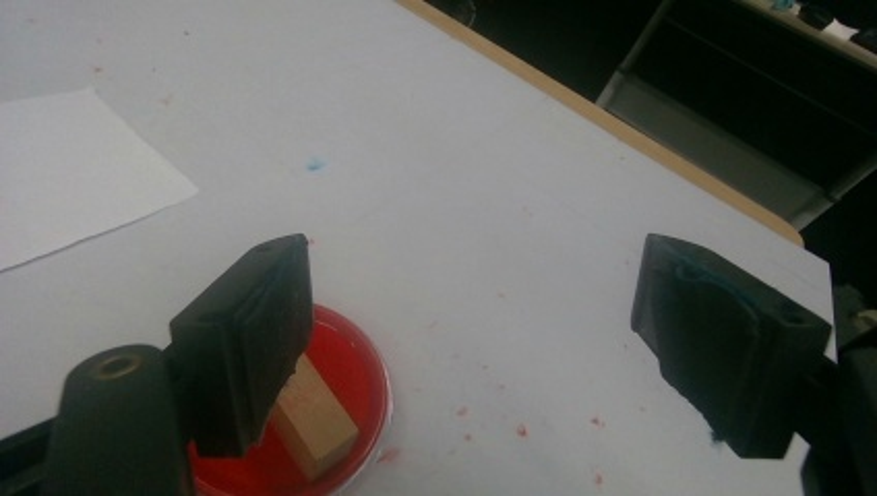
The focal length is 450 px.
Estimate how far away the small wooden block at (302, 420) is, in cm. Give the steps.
Physical size ≈ 2.1 cm
Opposite edges: (281, 436), (335, 398)
Size in the image = √((335 - 281)² + (436 - 398)²) = 66 px
Distance from the camera = focal length × physical size / size in the image = 450 × 2.1 / 66 = 14.3 cm
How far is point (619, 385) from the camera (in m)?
0.225
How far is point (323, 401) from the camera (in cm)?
13.6
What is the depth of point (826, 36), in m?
1.060
